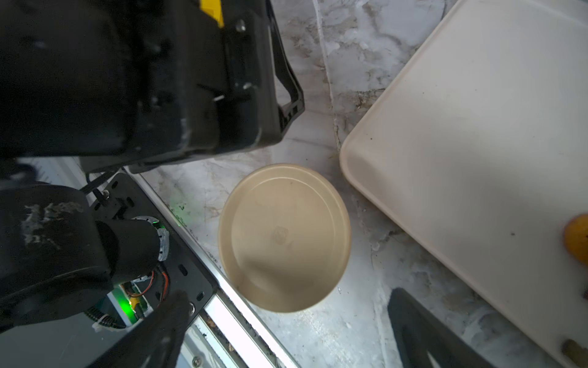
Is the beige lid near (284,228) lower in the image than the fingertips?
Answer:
No.
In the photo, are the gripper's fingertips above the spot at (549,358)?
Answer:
Yes.
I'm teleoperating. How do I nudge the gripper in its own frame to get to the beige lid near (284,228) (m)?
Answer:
To get to the beige lid near (284,228): 0.004 meters to the left, 0.011 meters up and 0.036 meters forward.
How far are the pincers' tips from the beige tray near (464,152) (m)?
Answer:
Something like 0.222 meters.
